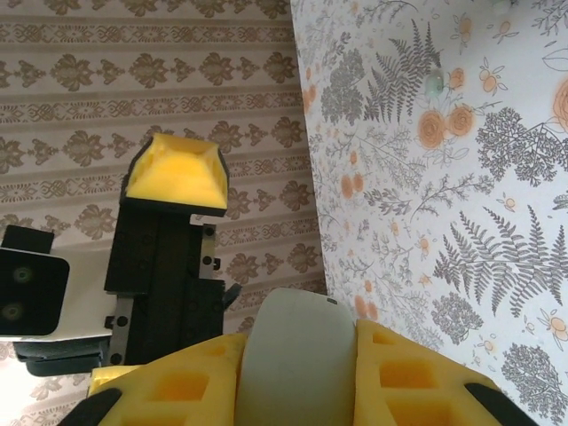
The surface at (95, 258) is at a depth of 21.0 cm.
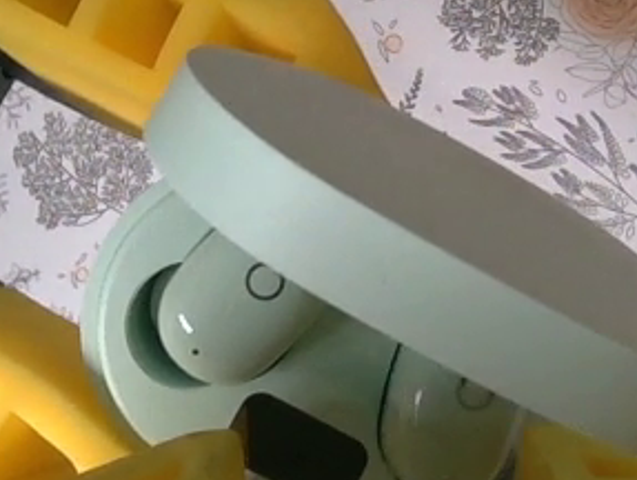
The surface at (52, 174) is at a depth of 39.6 cm.
